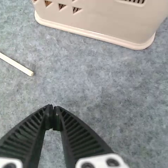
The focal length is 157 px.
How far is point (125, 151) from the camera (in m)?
0.143
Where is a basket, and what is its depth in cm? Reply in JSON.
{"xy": [100, 24], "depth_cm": 16.5}
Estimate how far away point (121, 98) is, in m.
0.159
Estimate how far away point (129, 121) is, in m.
0.151
